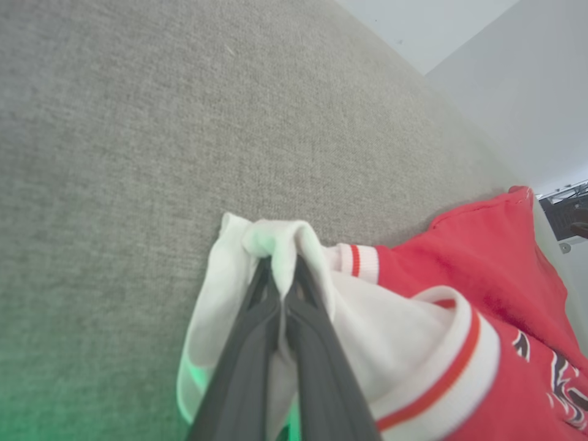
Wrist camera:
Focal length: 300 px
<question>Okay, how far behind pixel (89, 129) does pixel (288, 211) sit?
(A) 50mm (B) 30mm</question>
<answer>B</answer>
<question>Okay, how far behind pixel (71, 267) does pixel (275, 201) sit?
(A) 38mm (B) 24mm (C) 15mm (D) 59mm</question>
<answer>A</answer>
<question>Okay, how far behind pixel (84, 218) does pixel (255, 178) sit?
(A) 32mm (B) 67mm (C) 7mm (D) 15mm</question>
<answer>A</answer>
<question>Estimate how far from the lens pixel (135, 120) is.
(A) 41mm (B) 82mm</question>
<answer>B</answer>
